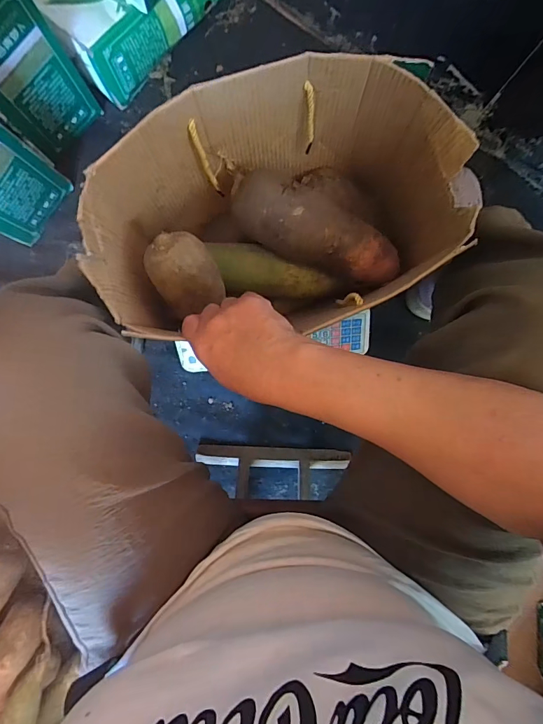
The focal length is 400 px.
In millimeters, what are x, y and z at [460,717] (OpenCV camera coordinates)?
(86, 163, 184)

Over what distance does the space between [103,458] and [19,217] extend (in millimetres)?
537

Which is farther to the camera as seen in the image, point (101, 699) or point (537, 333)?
point (537, 333)

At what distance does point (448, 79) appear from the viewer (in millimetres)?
578

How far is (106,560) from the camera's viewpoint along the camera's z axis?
0.303 meters

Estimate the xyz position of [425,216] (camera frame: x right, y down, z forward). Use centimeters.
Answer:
(17.1, -16.2, 44.6)

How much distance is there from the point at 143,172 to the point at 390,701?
45.8 centimetres

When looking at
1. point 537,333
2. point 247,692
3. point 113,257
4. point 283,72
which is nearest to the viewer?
point 247,692

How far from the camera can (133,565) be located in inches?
12.44

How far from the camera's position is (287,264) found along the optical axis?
50.1 cm

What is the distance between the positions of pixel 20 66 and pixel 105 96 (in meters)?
0.158

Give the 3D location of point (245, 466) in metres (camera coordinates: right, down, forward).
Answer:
(-0.046, 0.182, 0.698)

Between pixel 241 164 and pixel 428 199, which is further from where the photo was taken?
pixel 241 164

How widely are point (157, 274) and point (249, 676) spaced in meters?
0.344

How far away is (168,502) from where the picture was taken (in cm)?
35.5

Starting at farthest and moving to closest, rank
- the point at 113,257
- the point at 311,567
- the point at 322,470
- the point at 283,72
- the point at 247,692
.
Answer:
the point at 322,470, the point at 113,257, the point at 283,72, the point at 311,567, the point at 247,692

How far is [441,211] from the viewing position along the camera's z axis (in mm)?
407

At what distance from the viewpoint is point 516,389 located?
25.4cm

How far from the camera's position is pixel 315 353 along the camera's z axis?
296mm

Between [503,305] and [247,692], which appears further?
[503,305]

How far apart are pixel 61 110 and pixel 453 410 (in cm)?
72.3

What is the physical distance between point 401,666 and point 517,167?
0.713m

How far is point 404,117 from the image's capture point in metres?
0.396
